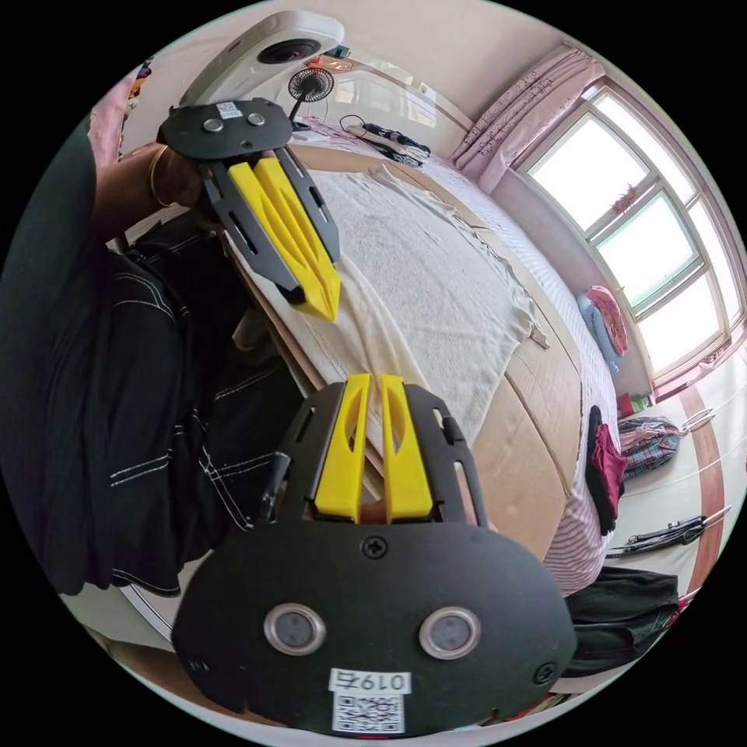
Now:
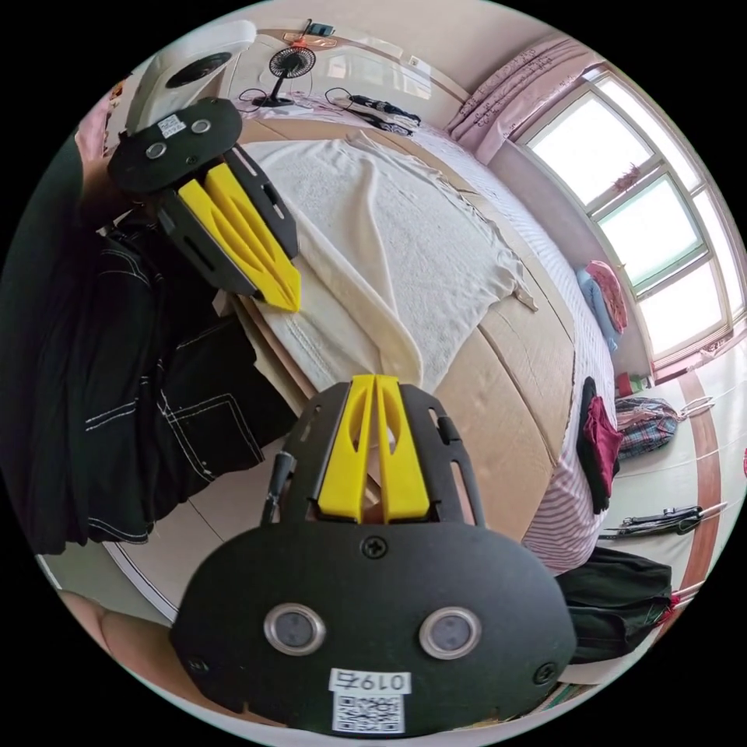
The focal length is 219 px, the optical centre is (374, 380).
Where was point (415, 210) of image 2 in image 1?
[442, 254]
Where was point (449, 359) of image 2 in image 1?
[484, 410]
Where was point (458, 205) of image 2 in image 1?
[475, 244]
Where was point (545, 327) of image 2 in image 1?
[556, 362]
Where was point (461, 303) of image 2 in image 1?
[490, 351]
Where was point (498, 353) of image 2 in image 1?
[520, 397]
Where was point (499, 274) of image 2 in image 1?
[517, 316]
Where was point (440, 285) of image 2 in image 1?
[471, 335]
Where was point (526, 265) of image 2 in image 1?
[536, 301]
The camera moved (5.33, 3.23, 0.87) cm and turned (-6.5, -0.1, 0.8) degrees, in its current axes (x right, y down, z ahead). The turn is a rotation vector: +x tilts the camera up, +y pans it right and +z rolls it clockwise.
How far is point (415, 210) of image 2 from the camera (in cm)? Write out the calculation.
In image 1: (442, 254)
Lens distortion: too large to triangulate
Estimated depth ≈ 35.3 cm
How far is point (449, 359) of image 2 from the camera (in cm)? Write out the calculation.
In image 1: (484, 410)
Lens distortion: too large to triangulate
Estimated depth ≈ 25.7 cm
